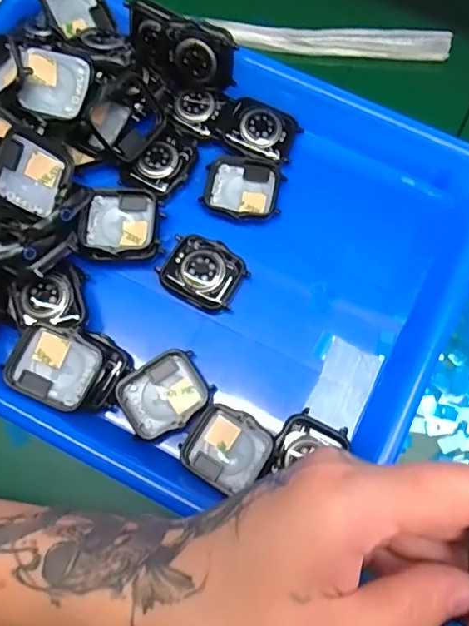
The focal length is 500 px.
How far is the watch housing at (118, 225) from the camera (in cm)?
28.8
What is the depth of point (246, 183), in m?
0.301
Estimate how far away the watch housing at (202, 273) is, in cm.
29.1
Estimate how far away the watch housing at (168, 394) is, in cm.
27.3
